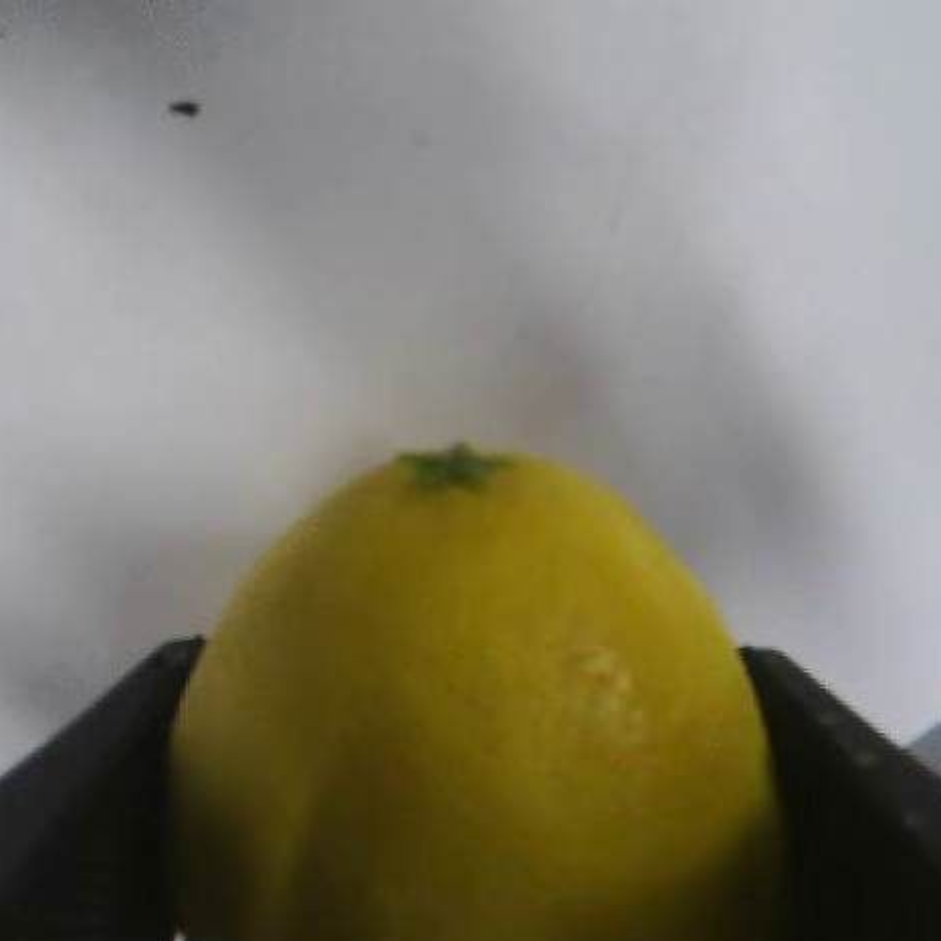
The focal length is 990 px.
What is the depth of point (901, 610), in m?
0.18
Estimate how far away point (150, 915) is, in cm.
9.9
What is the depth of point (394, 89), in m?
0.12
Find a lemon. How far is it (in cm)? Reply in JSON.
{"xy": [469, 746], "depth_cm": 8.3}
